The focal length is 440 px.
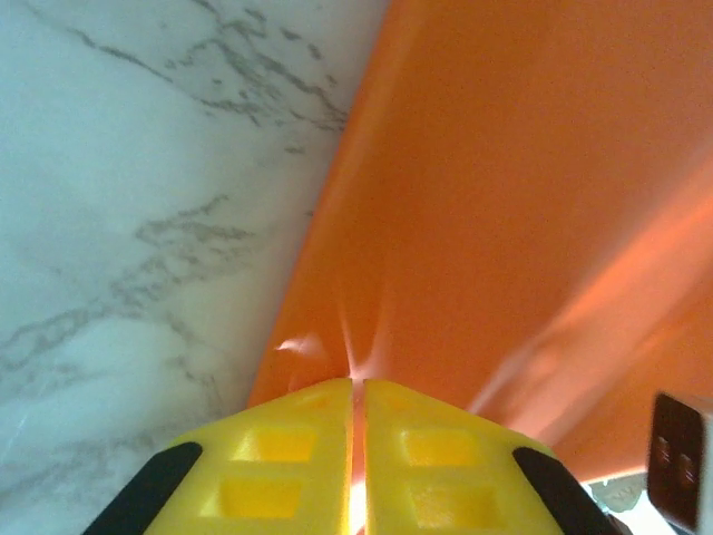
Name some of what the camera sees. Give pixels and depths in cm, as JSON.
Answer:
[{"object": "paper", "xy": [501, 201], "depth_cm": 9.4}]

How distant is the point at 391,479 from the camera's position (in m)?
0.058

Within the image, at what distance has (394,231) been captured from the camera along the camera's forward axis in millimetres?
85

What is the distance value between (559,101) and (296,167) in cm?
5.6

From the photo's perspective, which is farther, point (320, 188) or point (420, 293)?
point (420, 293)

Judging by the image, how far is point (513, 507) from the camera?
0.173 ft

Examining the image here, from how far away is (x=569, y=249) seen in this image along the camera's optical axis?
0.112 metres

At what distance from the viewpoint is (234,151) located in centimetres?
6.2

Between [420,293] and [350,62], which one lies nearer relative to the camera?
[350,62]

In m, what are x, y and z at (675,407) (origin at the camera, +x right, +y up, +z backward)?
(0.111, -0.049, -0.149)

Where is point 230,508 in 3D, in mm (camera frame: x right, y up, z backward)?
(-17, -34, -60)

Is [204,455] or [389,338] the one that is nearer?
[204,455]

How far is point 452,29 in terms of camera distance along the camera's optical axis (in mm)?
69

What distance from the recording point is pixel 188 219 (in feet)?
0.210

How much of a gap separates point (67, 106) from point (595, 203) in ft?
0.356

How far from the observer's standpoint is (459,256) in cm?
9.8

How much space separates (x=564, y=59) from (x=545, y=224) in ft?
0.121
